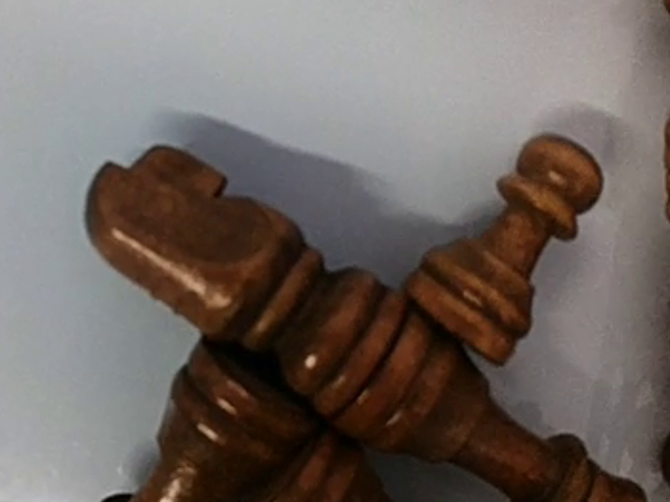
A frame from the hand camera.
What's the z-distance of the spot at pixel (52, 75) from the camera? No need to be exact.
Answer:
around 8 centimeters
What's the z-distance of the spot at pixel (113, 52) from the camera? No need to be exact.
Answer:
around 8 centimeters
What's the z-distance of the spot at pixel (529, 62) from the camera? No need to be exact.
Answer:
around 8 centimeters
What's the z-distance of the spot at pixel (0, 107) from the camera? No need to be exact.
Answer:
around 8 centimeters
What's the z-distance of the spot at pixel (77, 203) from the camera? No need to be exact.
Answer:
around 8 centimeters
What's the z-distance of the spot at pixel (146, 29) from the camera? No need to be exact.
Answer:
around 8 centimeters
